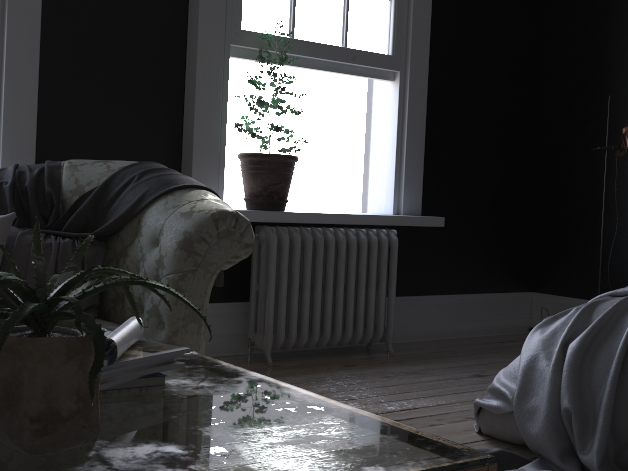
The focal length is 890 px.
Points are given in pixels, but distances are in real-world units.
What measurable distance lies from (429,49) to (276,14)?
4.15 ft

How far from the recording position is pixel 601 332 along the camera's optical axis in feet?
11.5

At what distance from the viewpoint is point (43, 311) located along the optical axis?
4.90 ft

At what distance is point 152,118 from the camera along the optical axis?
16.8 ft

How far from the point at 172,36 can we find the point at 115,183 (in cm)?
155

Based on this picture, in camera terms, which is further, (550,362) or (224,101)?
(224,101)

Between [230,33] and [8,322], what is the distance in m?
4.13

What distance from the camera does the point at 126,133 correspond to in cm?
504

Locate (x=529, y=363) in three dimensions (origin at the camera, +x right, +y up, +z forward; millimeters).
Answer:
(868, -516, 3618)

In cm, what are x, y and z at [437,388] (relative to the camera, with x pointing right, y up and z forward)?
(67, -83, 486)

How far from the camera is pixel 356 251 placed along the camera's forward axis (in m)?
5.61

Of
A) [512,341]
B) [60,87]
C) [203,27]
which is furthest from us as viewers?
[512,341]

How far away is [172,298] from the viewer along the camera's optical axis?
3440mm

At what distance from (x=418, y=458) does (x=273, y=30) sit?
4.31 meters

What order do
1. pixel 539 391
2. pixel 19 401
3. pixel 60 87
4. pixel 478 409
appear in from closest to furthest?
1. pixel 19 401
2. pixel 539 391
3. pixel 478 409
4. pixel 60 87

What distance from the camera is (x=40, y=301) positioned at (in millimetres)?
1522

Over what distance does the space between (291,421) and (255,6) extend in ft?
13.4

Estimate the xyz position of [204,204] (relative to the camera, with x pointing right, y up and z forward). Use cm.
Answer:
(-45, 13, 361)

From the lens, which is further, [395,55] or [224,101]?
[395,55]

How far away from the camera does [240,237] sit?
11.7ft

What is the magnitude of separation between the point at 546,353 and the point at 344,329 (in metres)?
2.32

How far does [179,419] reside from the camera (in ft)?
5.61
